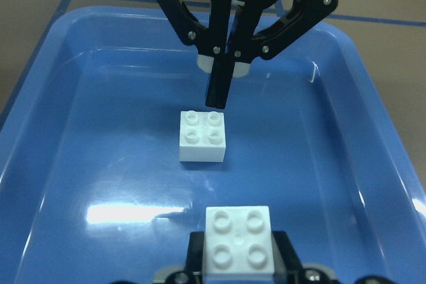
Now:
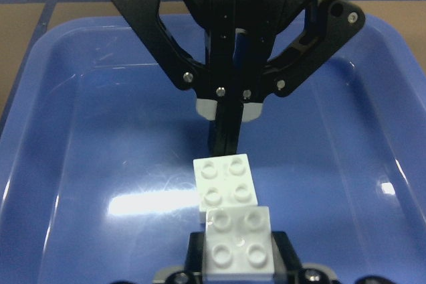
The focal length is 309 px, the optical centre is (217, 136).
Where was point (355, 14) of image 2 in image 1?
moved
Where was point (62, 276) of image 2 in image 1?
[60, 199]
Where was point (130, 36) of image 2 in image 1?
[135, 24]
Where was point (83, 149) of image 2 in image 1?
[86, 108]
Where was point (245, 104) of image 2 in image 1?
moved
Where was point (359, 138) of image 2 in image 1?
[314, 121]
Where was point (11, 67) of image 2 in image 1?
[31, 42]
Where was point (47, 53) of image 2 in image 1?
[66, 29]
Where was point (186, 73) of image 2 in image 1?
moved
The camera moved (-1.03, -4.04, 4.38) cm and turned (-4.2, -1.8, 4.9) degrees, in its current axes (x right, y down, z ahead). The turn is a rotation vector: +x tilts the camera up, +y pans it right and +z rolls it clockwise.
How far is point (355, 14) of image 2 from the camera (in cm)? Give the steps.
Match in image 1: it moved, so can't triangulate
Depth: about 14.5 cm
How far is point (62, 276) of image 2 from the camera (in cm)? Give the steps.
Match in image 1: (60, 199)
Lens distortion: small
With the camera's turn undone = (60, 199) rotated by (4.2, 1.8, -4.9) degrees = (79, 187)
Shift in y = 187 - 276 = -89 px
Pixels from centre = 187 - 136 = 51 px
Depth = (focal length * move down - pixels from centre * move ahead) / shift = (309 * (-4.04) - 51 * 4.38) / (-89) = (-1248.36 - 223.38) / (-89) = -1471.74 / (-89) = 16.5 cm
